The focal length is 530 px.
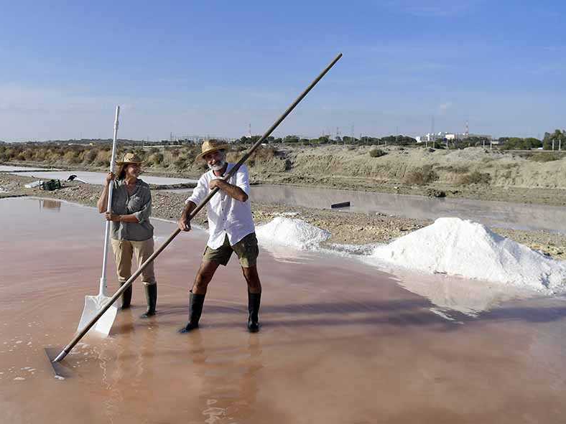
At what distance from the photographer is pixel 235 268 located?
6484 mm

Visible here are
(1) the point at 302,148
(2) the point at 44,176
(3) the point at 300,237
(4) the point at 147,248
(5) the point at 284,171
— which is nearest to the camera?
(4) the point at 147,248

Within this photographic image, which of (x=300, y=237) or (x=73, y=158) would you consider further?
(x=73, y=158)

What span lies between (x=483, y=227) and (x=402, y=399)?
3.89m

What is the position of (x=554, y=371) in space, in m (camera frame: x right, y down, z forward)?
(1.86, 1.10, 3.68)

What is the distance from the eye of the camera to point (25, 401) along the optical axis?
10.0ft

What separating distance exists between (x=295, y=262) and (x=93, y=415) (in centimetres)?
409

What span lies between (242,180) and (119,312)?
70.1 inches

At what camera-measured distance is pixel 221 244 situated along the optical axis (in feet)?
13.0

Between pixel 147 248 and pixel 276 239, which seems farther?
pixel 276 239

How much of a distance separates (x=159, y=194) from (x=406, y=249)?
857cm

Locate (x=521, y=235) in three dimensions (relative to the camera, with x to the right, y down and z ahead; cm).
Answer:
(383, 38, 862)

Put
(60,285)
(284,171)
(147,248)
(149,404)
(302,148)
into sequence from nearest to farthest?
1. (149,404)
2. (147,248)
3. (60,285)
4. (284,171)
5. (302,148)

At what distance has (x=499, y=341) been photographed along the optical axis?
4.24 metres

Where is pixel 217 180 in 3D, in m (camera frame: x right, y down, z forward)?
(-0.45, -0.22, 3.68)

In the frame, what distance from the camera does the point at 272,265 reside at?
6.63 m

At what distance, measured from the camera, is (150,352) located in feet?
12.6

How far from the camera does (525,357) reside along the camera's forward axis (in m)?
3.93

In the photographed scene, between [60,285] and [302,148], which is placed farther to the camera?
[302,148]

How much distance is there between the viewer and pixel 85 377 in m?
3.40

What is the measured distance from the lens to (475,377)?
356cm

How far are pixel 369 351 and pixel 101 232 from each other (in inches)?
241

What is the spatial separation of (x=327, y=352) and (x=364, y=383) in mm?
540
